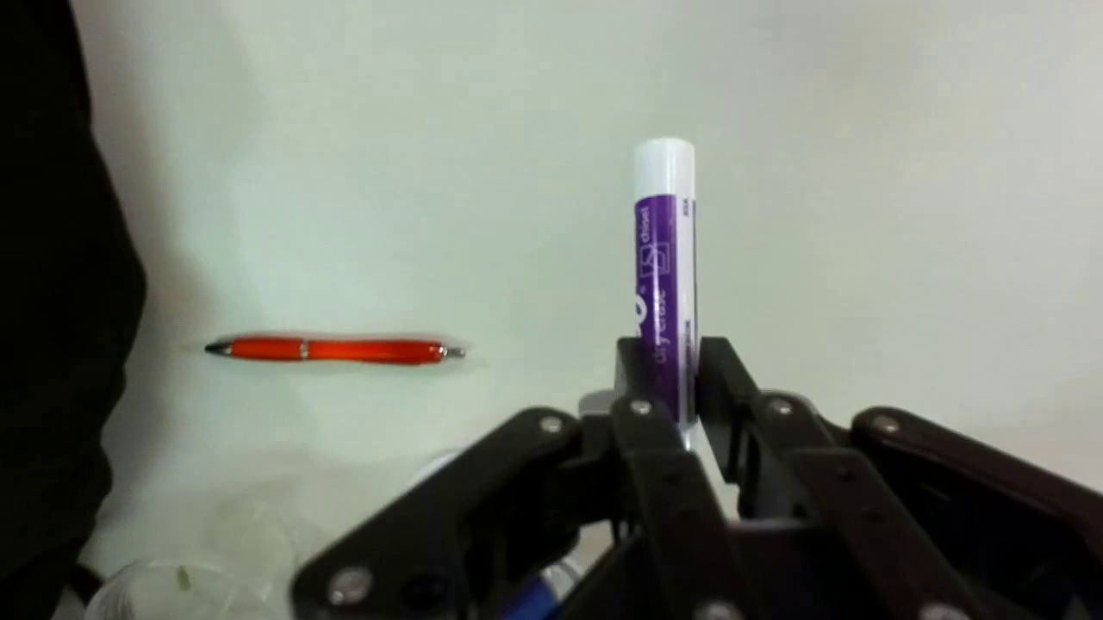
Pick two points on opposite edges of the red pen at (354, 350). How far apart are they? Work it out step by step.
Physical span ~ 13.7 cm
Endpoints: (205, 347), (464, 353)
Span in pixels = sqrt((464 - 205)**2 + (353 - 347)**2) = 259 px
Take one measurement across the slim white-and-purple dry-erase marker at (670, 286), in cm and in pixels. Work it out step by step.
Physical span ~ 1.5 cm
Endpoints: (636, 287), (695, 286)
Span in pixels = sqrt((695 - 636)**2 + (287 - 286)**2) = 59 px
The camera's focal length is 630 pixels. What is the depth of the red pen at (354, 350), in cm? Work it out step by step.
Distance from the camera = focal length * physical span / span in pixels = 630 * 13.7 / 259 = 33.3 cm
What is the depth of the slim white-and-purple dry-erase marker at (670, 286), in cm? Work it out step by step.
Distance from the camera = focal length * physical span / span in pixels = 630 * 1.5 / 59 = 16.0 cm
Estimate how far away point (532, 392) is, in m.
0.366
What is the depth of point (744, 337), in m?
0.363
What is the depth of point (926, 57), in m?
0.323
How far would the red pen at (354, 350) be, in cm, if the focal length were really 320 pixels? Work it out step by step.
Distance from the camera = focal length * physical span / span in pixels = 320 * 13.7 / 259 = 16.9 cm
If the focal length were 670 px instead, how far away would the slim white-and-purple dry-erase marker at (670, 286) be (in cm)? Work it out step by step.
Distance from the camera = focal length * physical span / span in pixels = 670 * 1.5 / 59 = 17.0 cm
